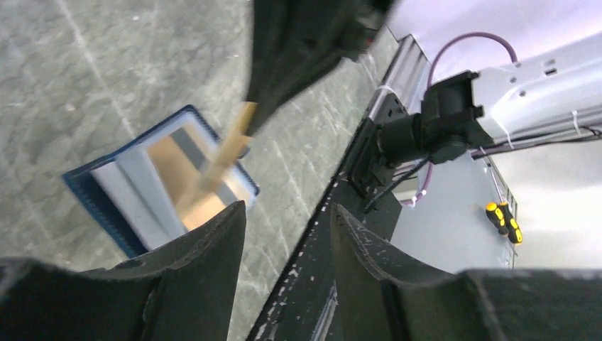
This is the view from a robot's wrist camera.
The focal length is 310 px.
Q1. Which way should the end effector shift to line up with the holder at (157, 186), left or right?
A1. left

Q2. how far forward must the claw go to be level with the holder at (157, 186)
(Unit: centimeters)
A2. 6.0 centimeters

